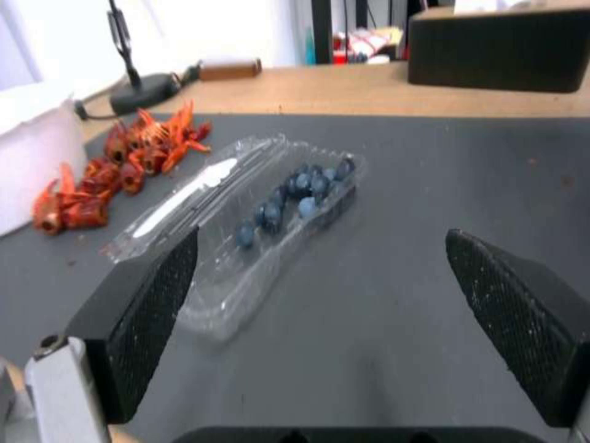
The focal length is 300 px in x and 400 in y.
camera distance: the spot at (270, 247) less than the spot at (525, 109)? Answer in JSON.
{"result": true}
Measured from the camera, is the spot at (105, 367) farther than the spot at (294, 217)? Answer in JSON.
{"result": false}
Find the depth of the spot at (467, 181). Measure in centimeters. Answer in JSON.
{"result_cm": 30.5}
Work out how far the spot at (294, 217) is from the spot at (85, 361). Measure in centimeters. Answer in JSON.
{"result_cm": 24.2}
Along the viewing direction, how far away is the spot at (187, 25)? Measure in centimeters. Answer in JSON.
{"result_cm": 74.5}
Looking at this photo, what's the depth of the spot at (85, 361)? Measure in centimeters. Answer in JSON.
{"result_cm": 6.5}
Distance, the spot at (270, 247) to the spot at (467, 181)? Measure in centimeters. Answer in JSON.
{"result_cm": 20.8}
